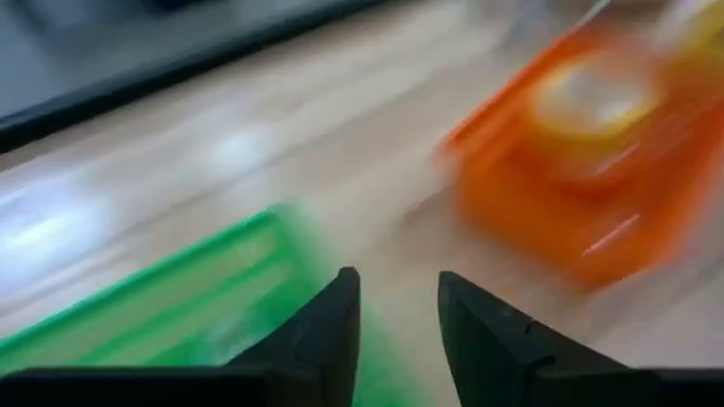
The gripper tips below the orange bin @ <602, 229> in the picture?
Yes.

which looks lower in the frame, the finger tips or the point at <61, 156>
In the frame, the finger tips appear lower than the point at <61, 156>.

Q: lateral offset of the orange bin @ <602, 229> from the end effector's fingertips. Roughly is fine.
The horizontal offset in the image from the tool tip to the orange bin @ <602, 229> is 5 in right.

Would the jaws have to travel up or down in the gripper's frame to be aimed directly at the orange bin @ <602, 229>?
To aim directly at the orange bin @ <602, 229>, the end effector must shift, in its own frame, down.

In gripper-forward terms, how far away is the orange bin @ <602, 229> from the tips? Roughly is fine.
The fingertips would draw even with the orange bin @ <602, 229> after a forward move of 5 in.

